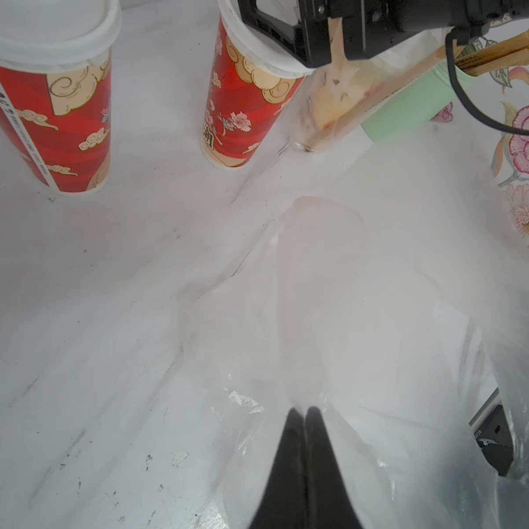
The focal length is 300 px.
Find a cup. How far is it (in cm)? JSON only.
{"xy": [258, 76], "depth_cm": 22.4}
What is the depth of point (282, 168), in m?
0.399
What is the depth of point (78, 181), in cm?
25.3
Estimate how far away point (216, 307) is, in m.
0.308
